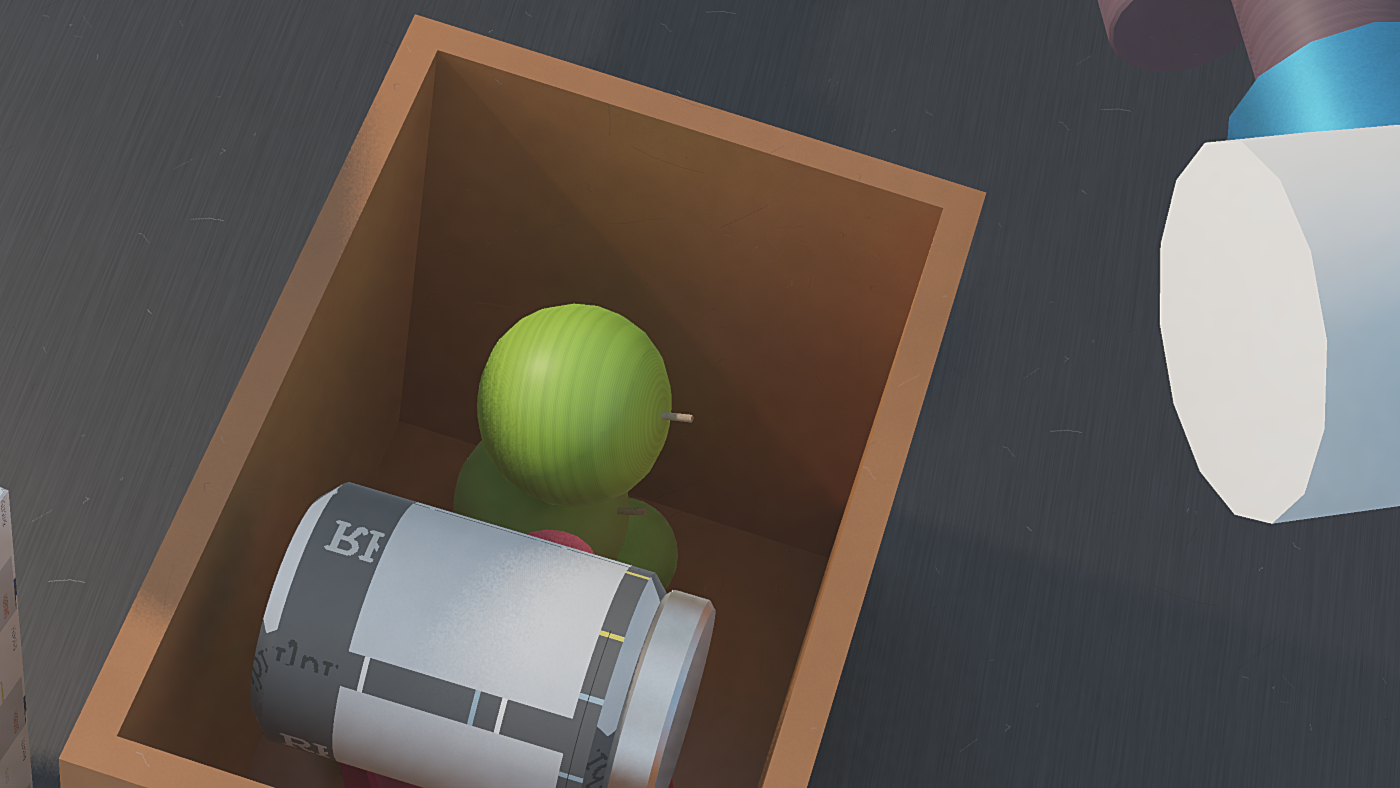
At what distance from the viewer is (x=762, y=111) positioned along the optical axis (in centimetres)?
130.6

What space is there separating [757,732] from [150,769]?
333mm

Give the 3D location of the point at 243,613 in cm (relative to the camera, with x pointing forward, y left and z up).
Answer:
(98.1, 14.8, -7.1)

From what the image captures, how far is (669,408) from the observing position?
100.9 centimetres

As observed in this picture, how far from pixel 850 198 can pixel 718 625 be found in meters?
0.212

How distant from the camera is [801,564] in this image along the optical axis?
46.09 inches

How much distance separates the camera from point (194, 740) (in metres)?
0.965

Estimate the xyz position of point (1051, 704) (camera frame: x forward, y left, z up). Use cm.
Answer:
(115.3, -13.4, -11.8)

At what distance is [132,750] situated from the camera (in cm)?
84.4

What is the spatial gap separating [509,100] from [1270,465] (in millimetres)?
323

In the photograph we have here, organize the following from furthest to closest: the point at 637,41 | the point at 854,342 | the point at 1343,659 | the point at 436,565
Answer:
the point at 637,41
the point at 1343,659
the point at 854,342
the point at 436,565

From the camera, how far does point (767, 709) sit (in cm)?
113.1

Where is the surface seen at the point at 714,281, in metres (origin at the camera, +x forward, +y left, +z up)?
(1.062, -0.005, 0.039)

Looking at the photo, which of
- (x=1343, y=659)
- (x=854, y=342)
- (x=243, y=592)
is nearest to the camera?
(x=243, y=592)

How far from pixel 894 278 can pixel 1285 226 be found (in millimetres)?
265

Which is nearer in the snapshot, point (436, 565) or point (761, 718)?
point (436, 565)

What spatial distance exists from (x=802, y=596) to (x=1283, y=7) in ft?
1.211

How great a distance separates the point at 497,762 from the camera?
2.867ft

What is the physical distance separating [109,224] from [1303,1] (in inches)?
21.42

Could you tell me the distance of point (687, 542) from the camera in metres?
1.169

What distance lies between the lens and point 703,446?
44.89 inches

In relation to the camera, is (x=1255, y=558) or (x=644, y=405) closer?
(x=644, y=405)
